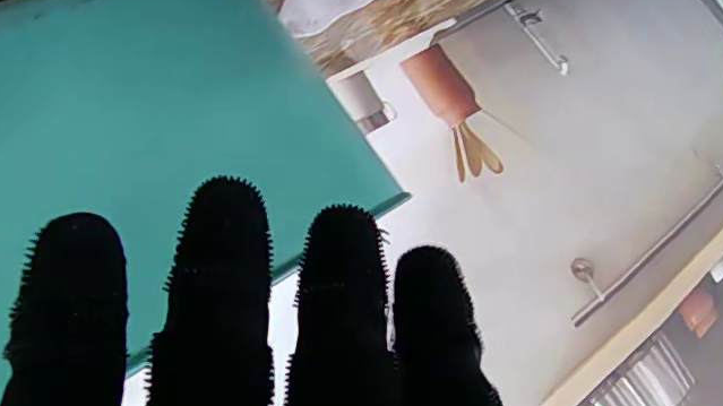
what depth is the spot at pixel (60, 129) at
A) 49cm B) 107cm C) 22cm D) 10cm
C
The spot at pixel (654, 42) and the spot at pixel (372, 22): which one is nearer to the camera?
A) the spot at pixel (372, 22) B) the spot at pixel (654, 42)
A
How far is the spot at pixel (96, 200) from where the picture was taken?
A) 22cm B) 7cm C) 12cm D) 4cm
A
Calculate the distance from the spot at pixel (60, 129) to the spot at pixel (519, 321).
A) 58cm B) 35cm
A
